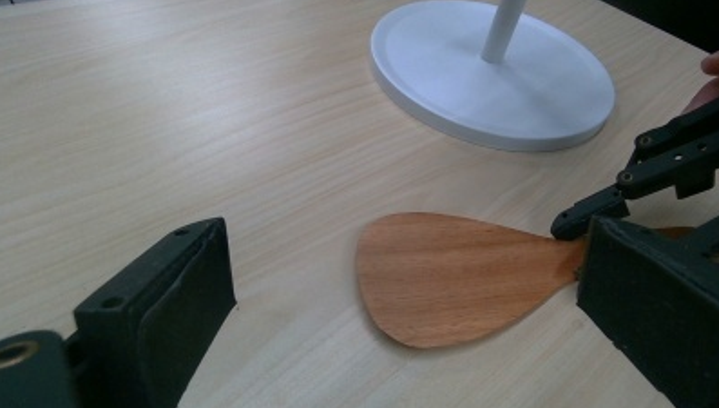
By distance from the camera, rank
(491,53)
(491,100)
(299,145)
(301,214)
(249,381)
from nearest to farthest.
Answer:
1. (249,381)
2. (301,214)
3. (299,145)
4. (491,100)
5. (491,53)

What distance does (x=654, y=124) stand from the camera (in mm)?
312

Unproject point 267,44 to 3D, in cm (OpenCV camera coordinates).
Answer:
(-7.6, -13.2, 32.6)

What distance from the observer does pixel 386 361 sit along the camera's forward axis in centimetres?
17.5

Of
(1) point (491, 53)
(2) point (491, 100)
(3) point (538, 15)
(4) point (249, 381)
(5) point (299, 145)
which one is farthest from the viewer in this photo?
(3) point (538, 15)

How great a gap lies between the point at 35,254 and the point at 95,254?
0.089 feet

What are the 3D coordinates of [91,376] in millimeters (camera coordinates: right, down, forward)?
(-41, 26, 59)

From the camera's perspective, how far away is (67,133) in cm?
24.2

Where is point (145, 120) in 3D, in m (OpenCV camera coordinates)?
(-0.139, -0.054, 0.256)

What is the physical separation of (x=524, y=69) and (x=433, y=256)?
205 mm

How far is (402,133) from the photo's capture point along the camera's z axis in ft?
0.896

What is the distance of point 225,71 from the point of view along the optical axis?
0.297 meters

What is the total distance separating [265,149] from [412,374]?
158 millimetres

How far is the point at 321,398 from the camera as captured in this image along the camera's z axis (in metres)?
0.163

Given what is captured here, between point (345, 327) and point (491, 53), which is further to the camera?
point (491, 53)

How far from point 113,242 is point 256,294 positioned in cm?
8.0

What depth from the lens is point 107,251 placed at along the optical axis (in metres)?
0.195

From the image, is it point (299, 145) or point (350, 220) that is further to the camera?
point (299, 145)

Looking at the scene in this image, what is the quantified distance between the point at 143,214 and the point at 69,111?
10.7 cm

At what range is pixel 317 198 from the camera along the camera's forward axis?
0.229 metres

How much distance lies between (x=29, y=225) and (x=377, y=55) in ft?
0.821

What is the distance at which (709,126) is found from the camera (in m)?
0.192

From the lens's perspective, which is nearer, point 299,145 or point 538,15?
point 299,145
